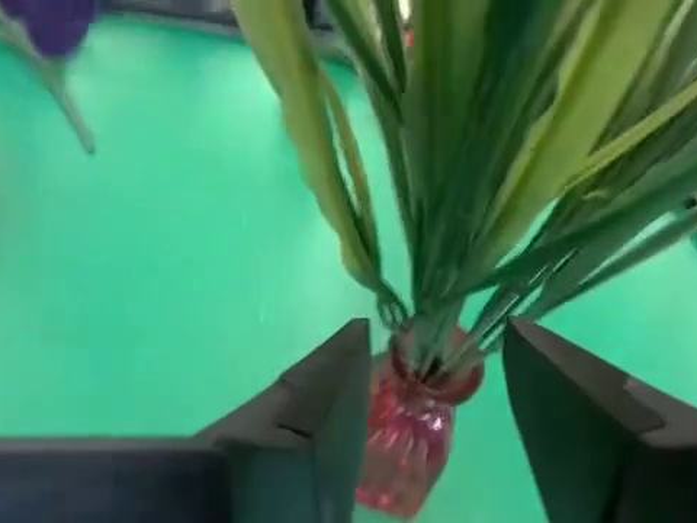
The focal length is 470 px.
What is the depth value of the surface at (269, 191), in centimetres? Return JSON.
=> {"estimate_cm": 38.0}
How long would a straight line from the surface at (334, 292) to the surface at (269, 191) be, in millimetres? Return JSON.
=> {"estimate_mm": 109}
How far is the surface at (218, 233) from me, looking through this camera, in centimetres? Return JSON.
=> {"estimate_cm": 34.2}
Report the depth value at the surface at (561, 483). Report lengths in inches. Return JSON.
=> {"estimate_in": 2.9}
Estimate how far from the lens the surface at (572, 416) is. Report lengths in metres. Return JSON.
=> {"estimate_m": 0.069}
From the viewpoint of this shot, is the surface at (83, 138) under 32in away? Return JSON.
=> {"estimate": true}
